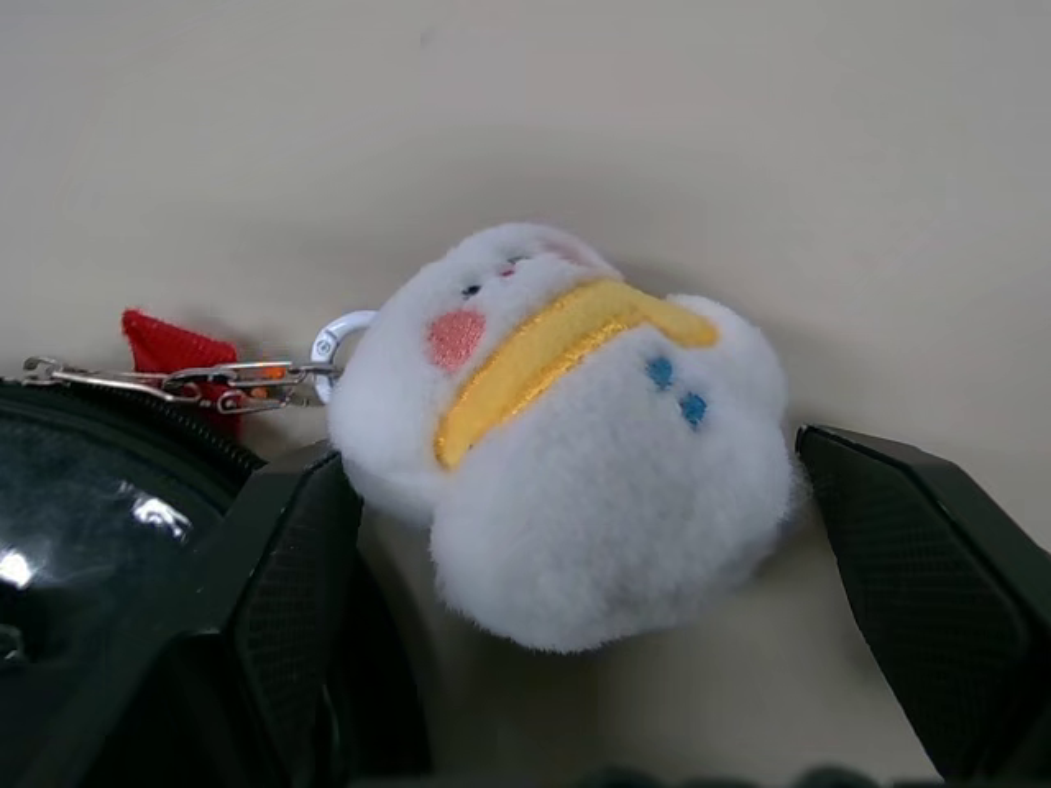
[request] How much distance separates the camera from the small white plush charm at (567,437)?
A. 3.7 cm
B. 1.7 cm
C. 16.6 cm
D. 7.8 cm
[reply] D.
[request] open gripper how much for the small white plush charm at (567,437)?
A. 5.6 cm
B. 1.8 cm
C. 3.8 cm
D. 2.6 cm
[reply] A.
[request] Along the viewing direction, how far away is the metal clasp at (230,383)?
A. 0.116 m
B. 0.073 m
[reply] A.
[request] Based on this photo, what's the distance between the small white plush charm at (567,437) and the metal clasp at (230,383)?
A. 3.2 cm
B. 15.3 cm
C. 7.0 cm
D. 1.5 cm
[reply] C.
